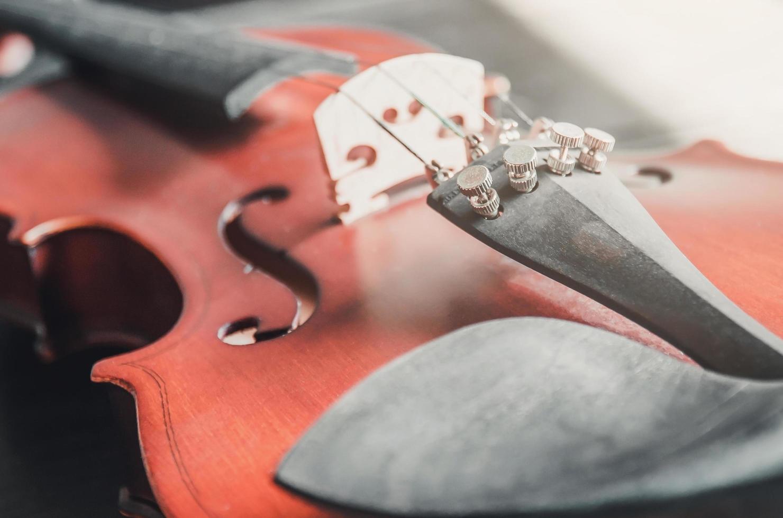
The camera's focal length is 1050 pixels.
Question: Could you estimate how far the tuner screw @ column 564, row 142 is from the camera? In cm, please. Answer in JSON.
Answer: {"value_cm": 20.5}

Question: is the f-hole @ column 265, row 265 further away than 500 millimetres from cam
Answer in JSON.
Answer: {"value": false}

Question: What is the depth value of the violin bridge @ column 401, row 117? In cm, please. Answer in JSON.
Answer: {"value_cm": 24.8}

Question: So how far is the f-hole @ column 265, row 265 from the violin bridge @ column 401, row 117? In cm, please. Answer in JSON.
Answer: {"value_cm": 4.7}

